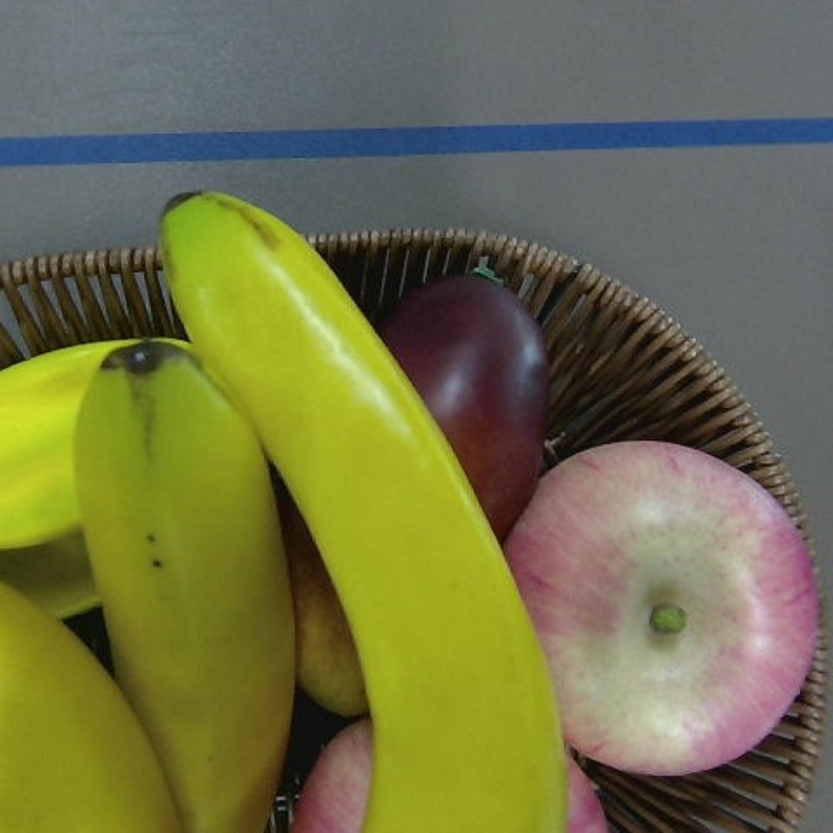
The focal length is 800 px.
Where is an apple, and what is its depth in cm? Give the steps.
Position in the image: (663, 571)
Endpoints: (621, 442), (725, 762)
Span in the image = √((725 - 621)² + (762 - 442)²) = 336 px
Actual span ≈ 8.1 cm
Distance = focal length × actual span / span in the image = 800 × 8.1 / 336 = 19.3 cm
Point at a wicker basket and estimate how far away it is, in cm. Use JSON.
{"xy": [632, 377], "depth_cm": 25.0}
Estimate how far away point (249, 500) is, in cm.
15.7
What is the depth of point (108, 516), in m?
0.151
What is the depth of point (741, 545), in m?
0.189
